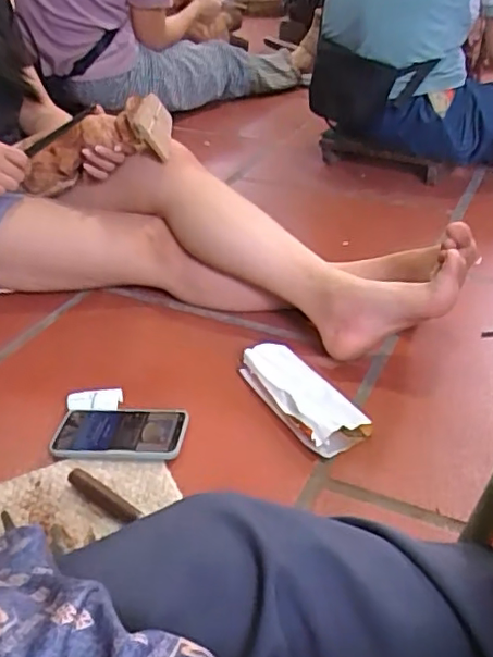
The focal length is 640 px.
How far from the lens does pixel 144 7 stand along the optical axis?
1514 millimetres

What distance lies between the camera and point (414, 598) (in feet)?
1.328

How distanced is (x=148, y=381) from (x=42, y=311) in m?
0.265

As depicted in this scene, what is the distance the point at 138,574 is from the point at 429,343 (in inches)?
24.70

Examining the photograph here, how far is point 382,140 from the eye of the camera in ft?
4.262

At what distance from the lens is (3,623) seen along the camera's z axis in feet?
0.951

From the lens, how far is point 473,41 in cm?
140.3

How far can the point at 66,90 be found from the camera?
160.3 centimetres

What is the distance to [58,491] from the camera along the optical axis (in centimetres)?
73.3

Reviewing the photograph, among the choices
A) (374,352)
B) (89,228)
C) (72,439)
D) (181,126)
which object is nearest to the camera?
(72,439)

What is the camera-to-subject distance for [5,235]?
0.983 metres

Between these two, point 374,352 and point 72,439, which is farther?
point 374,352

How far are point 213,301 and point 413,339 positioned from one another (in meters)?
0.311

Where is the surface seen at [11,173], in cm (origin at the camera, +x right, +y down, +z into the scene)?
(-34.2, -22.6, 94.0)

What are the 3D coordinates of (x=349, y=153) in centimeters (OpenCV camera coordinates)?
(22.9, -38.6, 138.9)

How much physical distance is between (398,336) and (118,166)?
500mm

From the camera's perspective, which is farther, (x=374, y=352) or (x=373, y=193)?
(x=373, y=193)

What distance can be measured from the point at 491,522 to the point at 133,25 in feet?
4.886

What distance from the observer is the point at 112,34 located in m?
1.503

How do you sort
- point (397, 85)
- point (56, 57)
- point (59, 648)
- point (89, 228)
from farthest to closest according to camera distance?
point (56, 57), point (397, 85), point (89, 228), point (59, 648)

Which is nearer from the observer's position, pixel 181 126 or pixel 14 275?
pixel 14 275

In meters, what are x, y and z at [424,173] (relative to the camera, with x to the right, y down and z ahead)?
(0.373, -0.325, 1.308)

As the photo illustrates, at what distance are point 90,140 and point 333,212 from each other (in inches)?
21.58
